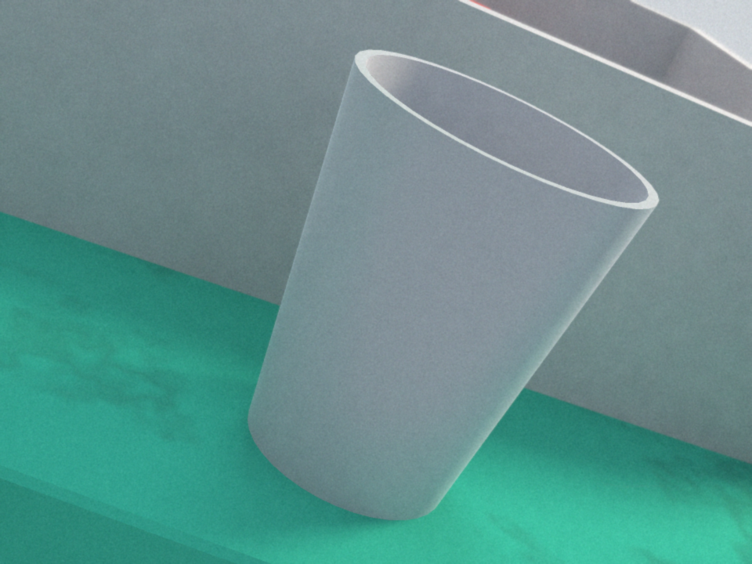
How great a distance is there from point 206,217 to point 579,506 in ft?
0.505

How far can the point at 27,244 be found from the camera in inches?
15.63

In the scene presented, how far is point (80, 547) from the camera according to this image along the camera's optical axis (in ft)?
0.975

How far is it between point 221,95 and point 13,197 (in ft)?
0.248

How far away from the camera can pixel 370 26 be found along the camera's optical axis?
1.314ft

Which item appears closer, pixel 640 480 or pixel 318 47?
pixel 318 47

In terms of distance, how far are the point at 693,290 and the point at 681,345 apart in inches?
0.90

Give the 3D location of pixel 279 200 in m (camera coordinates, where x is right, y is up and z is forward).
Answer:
(-0.032, 0.027, 0.422)

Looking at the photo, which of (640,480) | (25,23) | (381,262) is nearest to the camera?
(381,262)

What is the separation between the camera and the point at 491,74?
1.354 ft

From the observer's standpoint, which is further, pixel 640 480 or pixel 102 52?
pixel 640 480

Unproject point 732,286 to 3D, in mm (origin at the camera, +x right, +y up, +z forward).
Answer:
(130, -2, 460)

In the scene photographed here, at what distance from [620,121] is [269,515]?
0.624 ft

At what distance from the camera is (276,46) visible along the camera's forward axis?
39.9 centimetres

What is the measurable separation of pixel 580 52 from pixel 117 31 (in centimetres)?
15.0

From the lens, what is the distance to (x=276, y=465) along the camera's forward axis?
0.341 m

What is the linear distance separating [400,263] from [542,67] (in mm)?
137

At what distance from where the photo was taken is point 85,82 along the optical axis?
0.396m

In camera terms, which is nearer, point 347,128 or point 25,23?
point 347,128

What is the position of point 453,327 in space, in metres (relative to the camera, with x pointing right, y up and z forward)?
(0.019, -0.011, 0.309)

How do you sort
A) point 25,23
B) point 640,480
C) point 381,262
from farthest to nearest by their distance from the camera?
1. point 640,480
2. point 25,23
3. point 381,262

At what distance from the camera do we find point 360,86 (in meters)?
0.310

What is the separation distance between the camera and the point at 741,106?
2.102 ft
